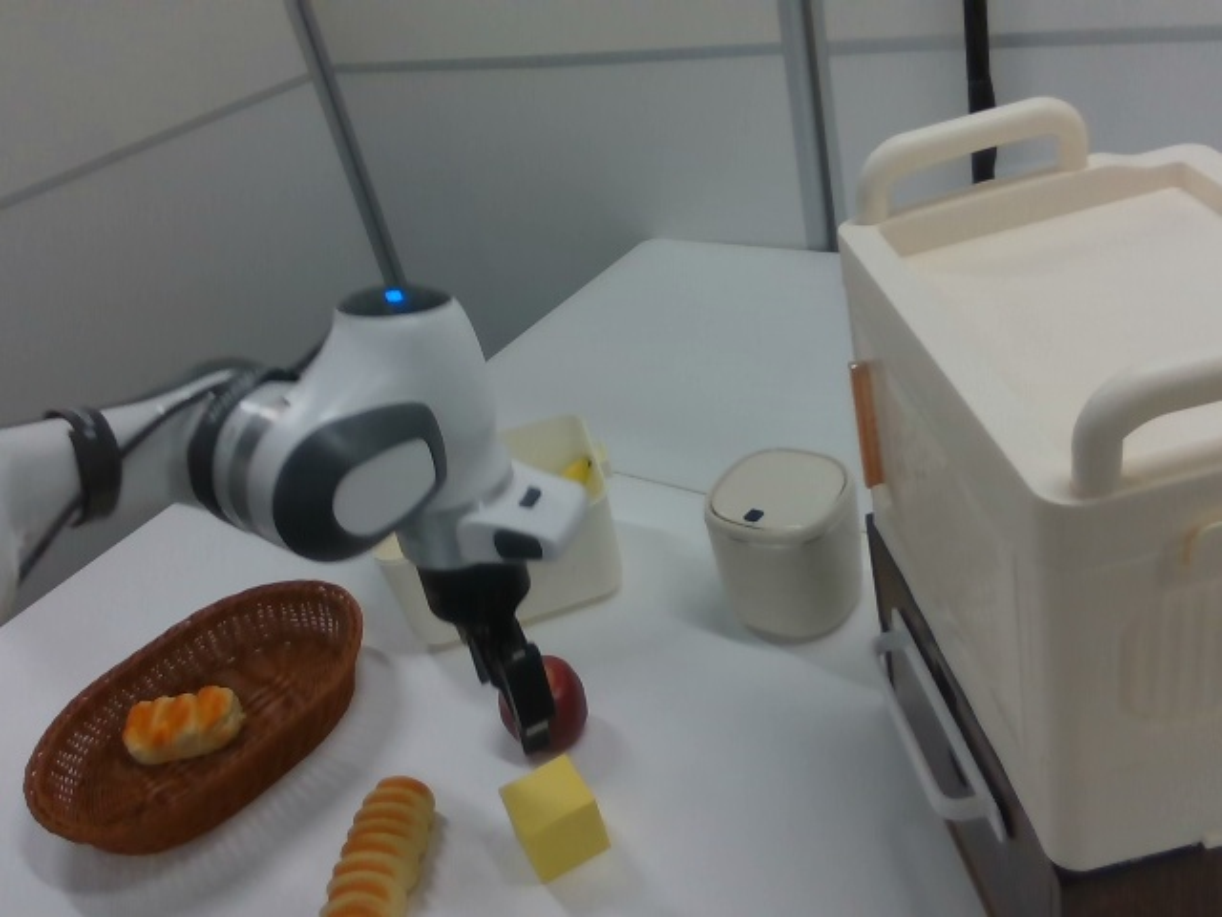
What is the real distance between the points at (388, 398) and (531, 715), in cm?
25.7
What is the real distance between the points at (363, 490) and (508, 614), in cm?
18.2
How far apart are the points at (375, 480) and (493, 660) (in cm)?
21.1
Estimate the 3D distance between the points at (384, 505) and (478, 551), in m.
0.098
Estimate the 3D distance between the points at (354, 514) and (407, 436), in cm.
5.4
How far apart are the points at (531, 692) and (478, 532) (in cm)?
12.6
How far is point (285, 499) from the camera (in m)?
0.639
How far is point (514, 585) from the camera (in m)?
0.794
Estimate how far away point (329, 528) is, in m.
0.650
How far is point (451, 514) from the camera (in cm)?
73.6
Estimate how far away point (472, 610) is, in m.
0.785
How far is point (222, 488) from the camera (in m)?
0.674
